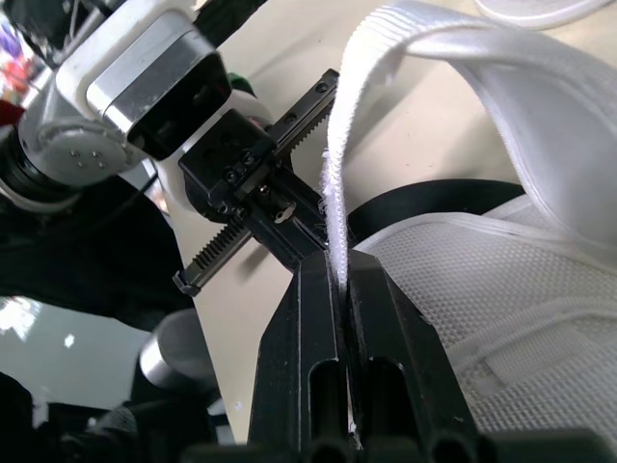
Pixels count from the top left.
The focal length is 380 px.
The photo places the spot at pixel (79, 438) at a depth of 30 cm.
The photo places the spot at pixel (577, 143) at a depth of 9 cm.
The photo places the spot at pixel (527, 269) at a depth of 11 cm.
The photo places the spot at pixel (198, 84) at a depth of 12 cm.
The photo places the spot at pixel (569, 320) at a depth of 10 cm.
